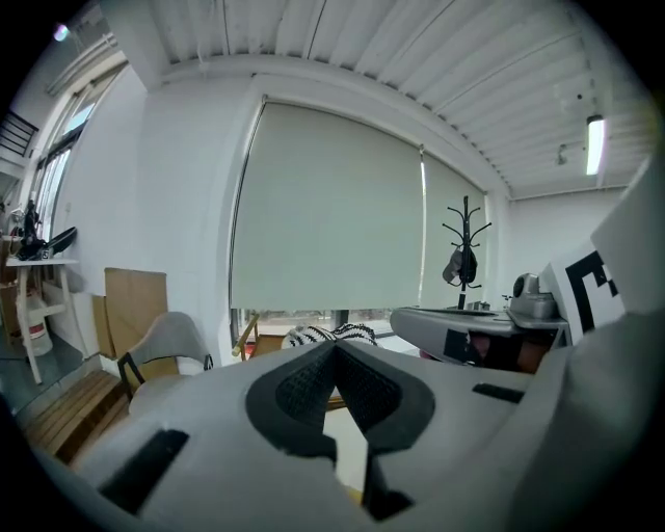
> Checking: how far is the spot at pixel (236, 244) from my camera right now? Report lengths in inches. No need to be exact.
39 in
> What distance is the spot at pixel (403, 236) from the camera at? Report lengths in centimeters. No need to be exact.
141 cm
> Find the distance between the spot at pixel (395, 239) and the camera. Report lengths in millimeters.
1380 mm
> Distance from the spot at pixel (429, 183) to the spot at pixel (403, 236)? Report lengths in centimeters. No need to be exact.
82 cm
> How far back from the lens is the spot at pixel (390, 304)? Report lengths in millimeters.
1397 mm
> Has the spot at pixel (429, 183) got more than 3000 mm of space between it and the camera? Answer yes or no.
no
